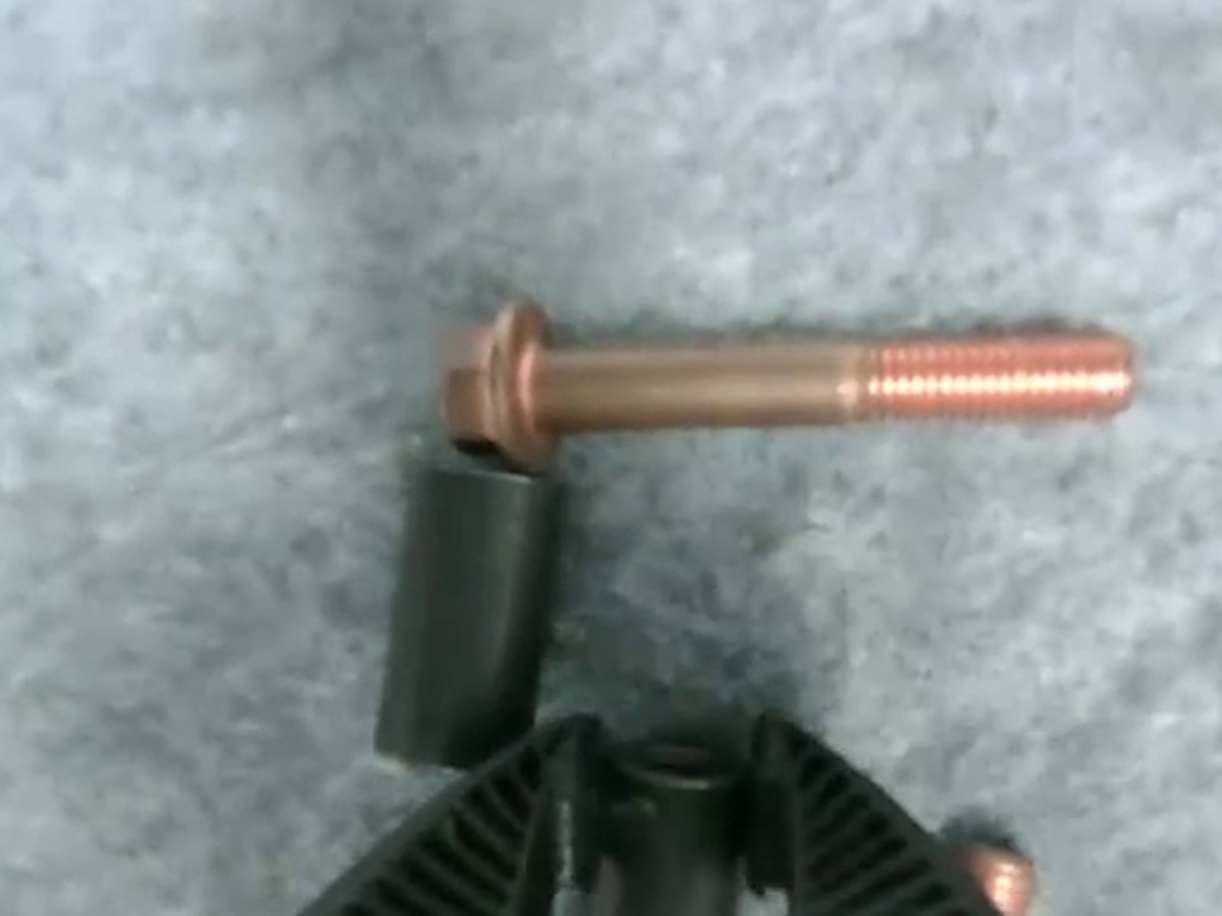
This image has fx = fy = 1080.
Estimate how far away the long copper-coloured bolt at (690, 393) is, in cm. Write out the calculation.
Actual size: about 7.5 cm
Opposite edges: (446, 382), (1108, 413)
Apparent size = sqrt((1108 - 446)^2 + (413 - 382)^2) = 663 px
Depth = focal length * actual size / apparent size = 1080 * 7.5 / 663 = 12.2 cm
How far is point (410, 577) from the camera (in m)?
0.129
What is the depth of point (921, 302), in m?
0.126
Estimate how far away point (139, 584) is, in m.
0.151
